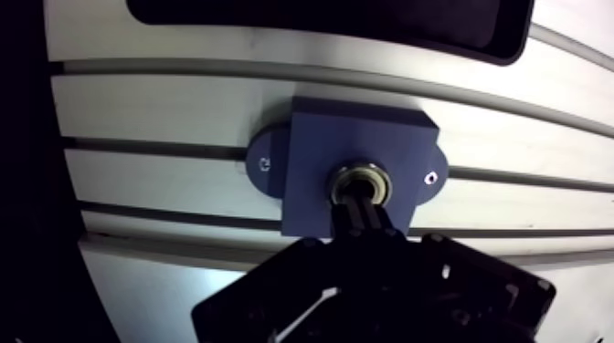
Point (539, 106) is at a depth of 0.182 meters.
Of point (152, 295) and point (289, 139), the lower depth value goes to point (289, 139).
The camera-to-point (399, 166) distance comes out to 0.178 meters.
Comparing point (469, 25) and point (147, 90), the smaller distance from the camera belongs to point (469, 25).
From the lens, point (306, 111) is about 0.164 meters away.
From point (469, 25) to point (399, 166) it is 0.085 meters.
